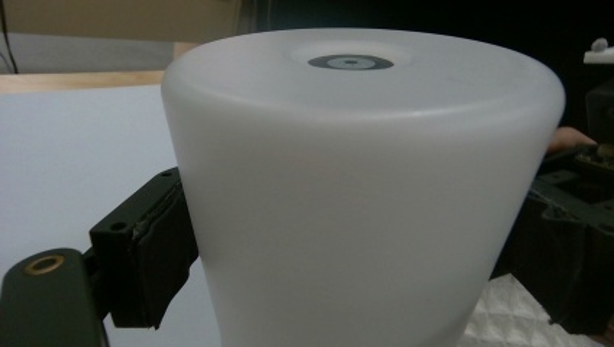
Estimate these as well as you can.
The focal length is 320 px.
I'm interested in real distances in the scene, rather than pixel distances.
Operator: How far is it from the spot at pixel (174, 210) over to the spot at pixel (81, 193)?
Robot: Close to 0.193 m.
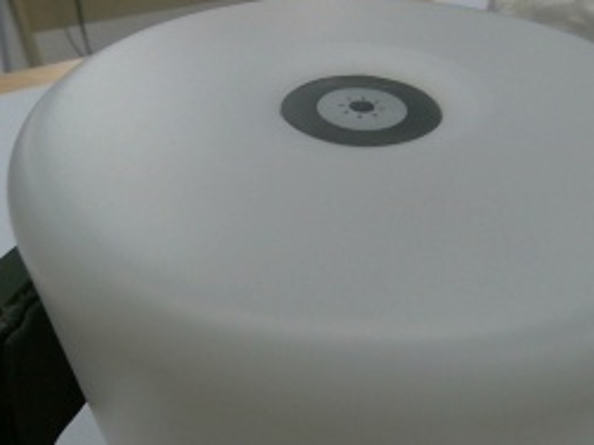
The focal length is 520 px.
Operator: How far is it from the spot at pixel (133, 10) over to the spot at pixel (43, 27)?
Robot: Close to 0.250 m.
